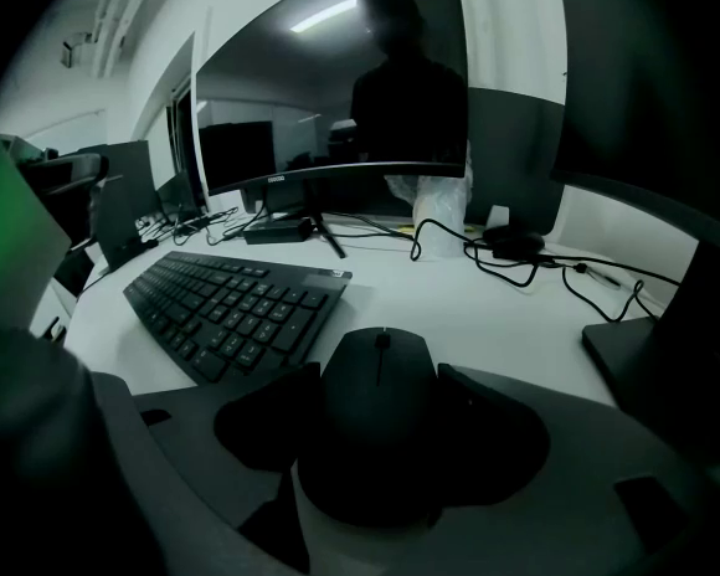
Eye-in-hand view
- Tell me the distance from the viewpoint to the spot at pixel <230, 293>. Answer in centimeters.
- roughly 16.4 cm
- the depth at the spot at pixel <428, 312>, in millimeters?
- roughly 159 mm
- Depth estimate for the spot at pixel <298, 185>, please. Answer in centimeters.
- roughly 39.8 cm
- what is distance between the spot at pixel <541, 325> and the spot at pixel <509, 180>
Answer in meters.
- roughly 0.251 m
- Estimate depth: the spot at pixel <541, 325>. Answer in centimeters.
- roughly 12.4 cm
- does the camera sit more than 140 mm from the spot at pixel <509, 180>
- yes
